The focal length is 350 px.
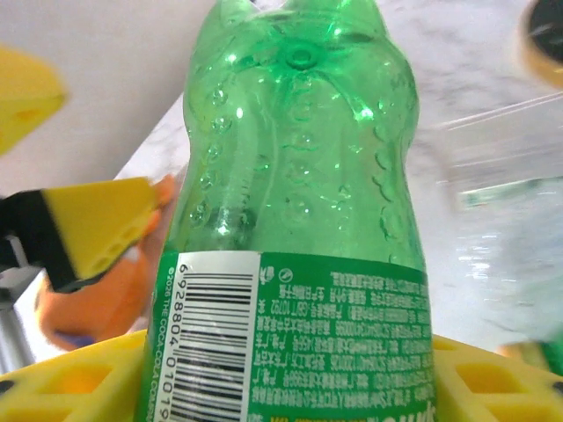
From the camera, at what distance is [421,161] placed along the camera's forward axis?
0.306 m

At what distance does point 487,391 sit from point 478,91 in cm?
31.5

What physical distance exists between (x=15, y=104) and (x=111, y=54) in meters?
0.591

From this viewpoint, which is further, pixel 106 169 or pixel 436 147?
pixel 106 169

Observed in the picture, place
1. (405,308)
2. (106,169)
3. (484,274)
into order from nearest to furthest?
(405,308) → (484,274) → (106,169)

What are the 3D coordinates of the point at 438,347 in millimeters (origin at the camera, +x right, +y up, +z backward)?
(36, -31, -80)

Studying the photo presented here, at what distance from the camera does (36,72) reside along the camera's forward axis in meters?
0.098

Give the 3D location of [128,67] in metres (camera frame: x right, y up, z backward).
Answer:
(-0.270, 0.260, -0.608)

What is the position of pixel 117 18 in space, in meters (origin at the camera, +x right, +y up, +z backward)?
(-0.274, 0.327, -0.574)

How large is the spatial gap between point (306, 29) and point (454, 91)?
1.001 ft

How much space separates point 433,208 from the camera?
0.913 feet

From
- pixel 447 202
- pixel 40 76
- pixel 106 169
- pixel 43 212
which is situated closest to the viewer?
pixel 40 76

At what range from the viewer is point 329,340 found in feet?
0.174

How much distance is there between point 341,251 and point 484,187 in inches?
10.06

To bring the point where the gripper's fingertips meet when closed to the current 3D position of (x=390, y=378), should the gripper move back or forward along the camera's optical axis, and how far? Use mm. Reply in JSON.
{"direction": "back", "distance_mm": 38}

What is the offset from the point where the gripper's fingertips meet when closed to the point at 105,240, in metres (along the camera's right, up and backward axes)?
(-0.100, 0.021, -0.100)

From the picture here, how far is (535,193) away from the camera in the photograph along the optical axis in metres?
0.246

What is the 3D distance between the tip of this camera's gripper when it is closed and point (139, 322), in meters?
0.300

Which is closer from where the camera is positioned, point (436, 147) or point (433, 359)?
point (433, 359)

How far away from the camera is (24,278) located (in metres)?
0.559

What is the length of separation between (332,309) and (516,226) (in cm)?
24.4

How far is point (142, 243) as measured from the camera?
0.397 meters

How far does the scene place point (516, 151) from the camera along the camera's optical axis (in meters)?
0.268

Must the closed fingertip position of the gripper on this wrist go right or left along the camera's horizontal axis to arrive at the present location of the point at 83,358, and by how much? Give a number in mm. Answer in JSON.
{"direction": "left", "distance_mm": 43}

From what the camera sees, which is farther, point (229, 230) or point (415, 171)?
point (415, 171)

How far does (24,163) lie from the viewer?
1.760 feet

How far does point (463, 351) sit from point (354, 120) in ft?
0.185
